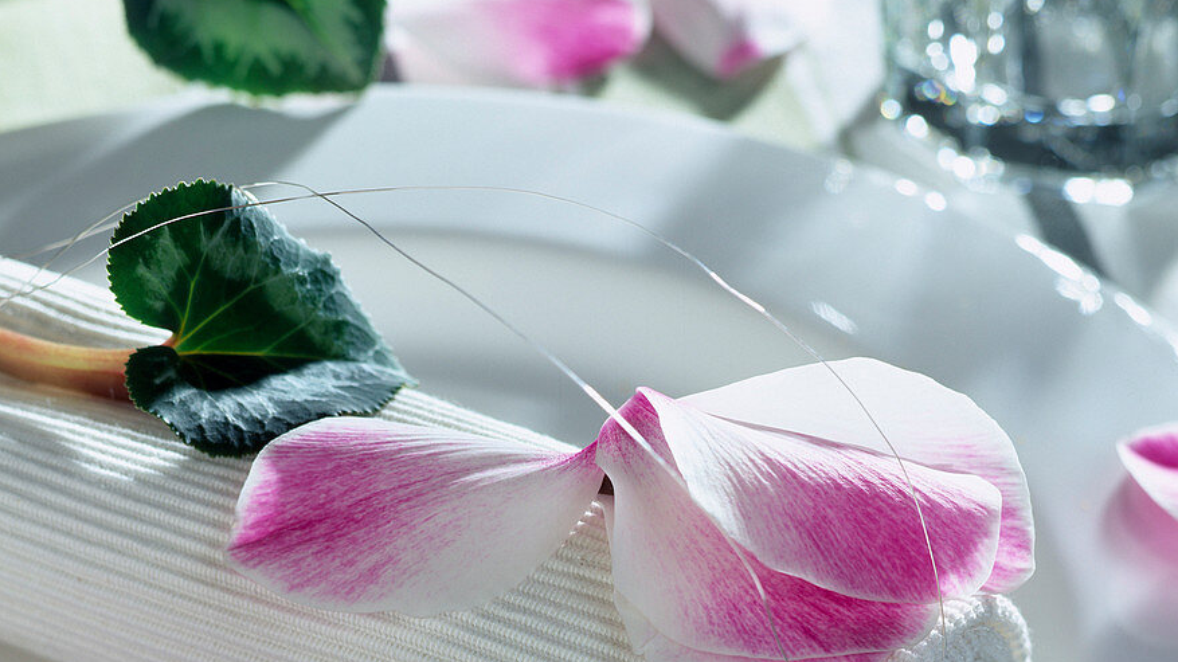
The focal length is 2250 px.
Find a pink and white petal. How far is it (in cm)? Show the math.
Position in the image: (829, 505)
Opposite edges: (611, 434), (991, 564)
Apparent size = √((991 − 611)² + (564 − 434)²) = 402 px
Real size ≈ 4.4 cm
Distance from the camera = focal length × real size ÷ apparent size = 2250 × 4.4 ÷ 402 = 24.6 cm
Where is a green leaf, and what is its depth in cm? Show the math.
Position in the image: (241, 322)
Opposite edges: (122, 219), (374, 411)
Apparent size = √((374 − 122)² + (411 − 219)²) = 317 px
Real size ≈ 3.9 cm
Distance from the camera = focal length × real size ÷ apparent size = 2250 × 3.9 ÷ 317 = 27.7 cm
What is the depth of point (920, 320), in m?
0.338
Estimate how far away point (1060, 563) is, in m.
0.304
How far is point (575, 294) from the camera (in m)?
0.353
